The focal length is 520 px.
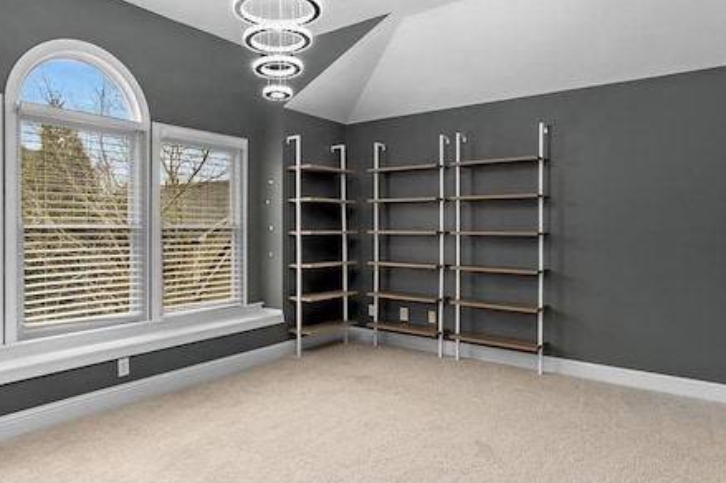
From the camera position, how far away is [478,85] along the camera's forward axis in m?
5.08

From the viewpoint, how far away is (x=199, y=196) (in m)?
4.69

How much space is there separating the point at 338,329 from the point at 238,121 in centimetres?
257

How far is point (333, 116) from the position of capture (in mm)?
5830

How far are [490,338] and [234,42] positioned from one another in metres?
3.76

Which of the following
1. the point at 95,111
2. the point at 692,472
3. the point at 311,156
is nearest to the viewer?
the point at 692,472

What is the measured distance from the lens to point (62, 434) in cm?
321

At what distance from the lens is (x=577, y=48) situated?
4.42 m

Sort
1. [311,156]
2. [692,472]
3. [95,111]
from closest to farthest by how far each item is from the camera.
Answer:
[692,472]
[95,111]
[311,156]

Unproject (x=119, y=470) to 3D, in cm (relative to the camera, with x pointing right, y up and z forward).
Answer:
(-133, -125, 278)

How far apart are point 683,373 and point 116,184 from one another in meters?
4.75

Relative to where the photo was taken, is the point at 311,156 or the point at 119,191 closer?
the point at 119,191

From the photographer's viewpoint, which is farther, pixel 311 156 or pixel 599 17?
pixel 311 156

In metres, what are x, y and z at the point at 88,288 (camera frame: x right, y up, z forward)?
(-2.10, -0.36, 3.78)

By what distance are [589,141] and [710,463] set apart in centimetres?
265

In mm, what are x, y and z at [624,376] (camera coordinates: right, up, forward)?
(2165, -1120, 4716)

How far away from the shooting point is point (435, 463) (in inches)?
121

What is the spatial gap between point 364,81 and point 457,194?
150 cm

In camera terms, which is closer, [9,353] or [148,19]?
[9,353]

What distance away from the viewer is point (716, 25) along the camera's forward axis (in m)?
3.94

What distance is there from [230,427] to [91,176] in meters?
2.13

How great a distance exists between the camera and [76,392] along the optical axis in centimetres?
350

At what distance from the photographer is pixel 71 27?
3.53 metres
